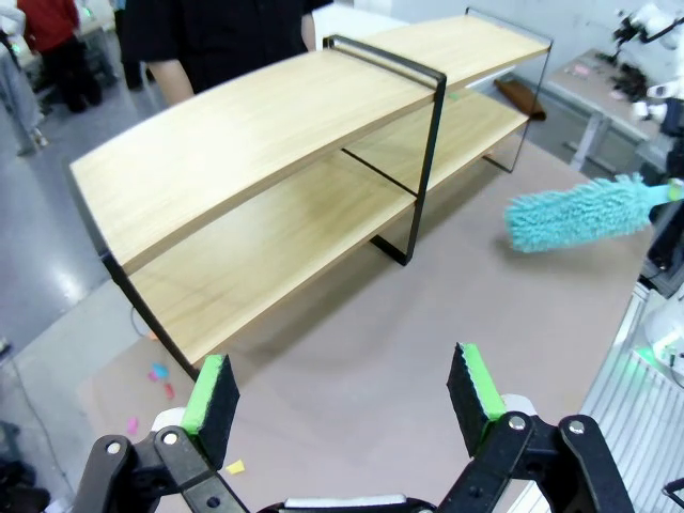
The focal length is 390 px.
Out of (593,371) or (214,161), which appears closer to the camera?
(214,161)

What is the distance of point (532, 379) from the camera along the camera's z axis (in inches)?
21.88

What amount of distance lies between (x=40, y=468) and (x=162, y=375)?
122.4 cm

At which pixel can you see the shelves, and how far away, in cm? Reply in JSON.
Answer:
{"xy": [267, 160], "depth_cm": 33.8}

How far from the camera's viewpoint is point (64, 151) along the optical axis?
2333 mm

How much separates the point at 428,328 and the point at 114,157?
1.687 feet

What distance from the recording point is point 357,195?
579 millimetres

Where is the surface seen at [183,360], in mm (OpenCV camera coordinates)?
(-172, 107, 387)

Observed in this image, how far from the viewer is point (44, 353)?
4.460 feet

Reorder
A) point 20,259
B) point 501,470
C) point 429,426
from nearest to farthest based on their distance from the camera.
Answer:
point 501,470 → point 429,426 → point 20,259

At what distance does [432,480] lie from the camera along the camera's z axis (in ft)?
1.535

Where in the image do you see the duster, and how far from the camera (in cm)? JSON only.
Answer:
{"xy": [583, 212], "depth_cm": 58.3}

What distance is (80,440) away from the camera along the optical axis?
3.751ft

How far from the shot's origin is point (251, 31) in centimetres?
75.2

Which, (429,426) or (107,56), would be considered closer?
(429,426)

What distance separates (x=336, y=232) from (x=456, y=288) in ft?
0.878

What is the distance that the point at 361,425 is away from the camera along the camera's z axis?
520mm

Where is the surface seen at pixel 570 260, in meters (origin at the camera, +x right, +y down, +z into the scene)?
(0.472, -0.004, 0.707)

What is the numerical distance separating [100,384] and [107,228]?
1.311 ft
